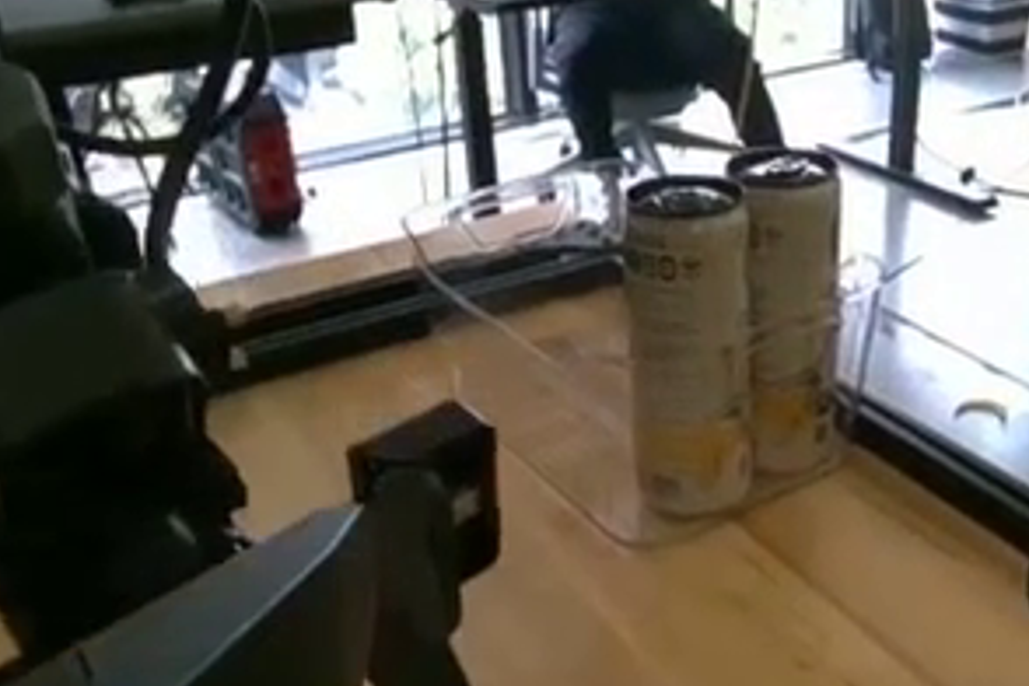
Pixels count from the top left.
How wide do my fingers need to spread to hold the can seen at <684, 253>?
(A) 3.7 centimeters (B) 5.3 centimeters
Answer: (B) 5.3 centimeters
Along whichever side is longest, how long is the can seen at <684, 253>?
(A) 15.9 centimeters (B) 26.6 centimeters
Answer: (A) 15.9 centimeters
